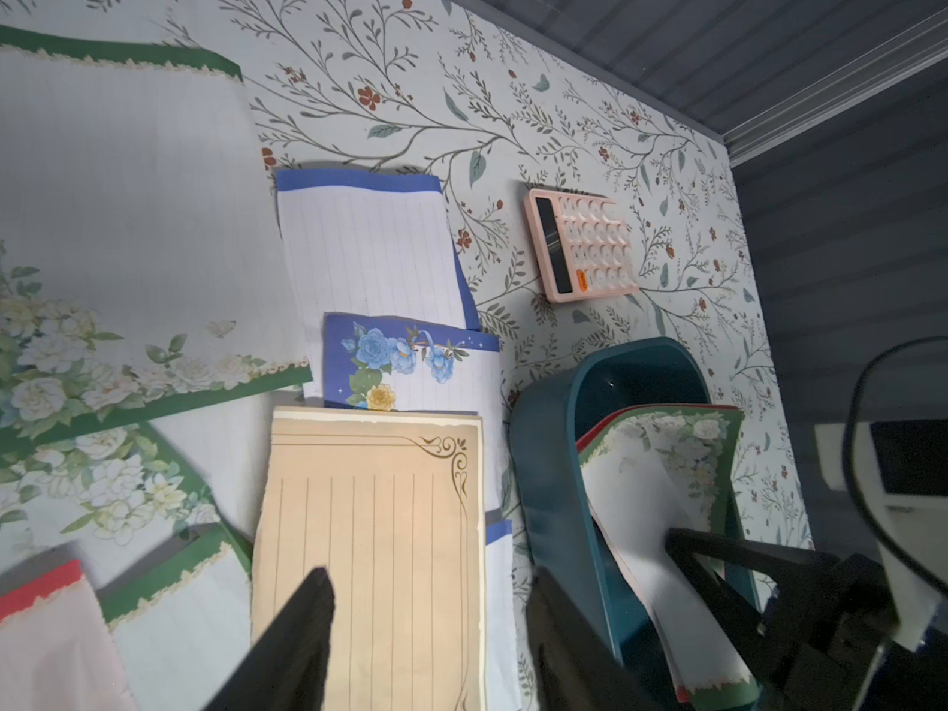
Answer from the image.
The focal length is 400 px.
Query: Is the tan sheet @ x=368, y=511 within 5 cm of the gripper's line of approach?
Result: Nope
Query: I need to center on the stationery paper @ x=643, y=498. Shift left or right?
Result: Right
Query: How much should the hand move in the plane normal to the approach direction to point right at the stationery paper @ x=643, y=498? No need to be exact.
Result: 14 cm right, 11 cm down
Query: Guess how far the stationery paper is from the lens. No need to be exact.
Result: 26 cm
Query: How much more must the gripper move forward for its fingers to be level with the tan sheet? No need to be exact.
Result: 10 cm
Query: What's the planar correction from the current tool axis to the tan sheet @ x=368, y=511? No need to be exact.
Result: 3 cm left, 8 cm down
